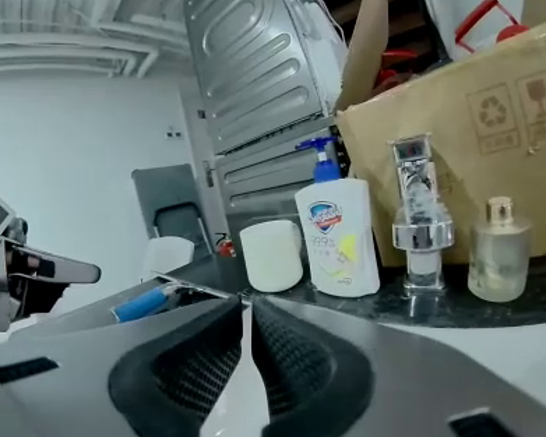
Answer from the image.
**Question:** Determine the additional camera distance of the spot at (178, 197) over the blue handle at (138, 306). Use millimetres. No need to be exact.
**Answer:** 1761

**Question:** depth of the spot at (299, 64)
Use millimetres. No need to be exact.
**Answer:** 538

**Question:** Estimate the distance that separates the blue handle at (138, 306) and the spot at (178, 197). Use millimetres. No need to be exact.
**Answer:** 1957

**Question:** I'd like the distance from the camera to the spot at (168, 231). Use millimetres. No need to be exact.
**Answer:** 1922

